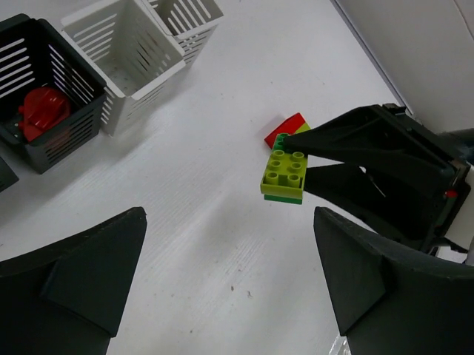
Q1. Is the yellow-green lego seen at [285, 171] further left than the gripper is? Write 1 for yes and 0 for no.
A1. 0

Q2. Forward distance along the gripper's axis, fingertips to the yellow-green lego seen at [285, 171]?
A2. Around 0.066 m

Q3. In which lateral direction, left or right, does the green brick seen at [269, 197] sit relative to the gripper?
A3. Right

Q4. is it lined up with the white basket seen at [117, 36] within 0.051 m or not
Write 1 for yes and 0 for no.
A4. 0

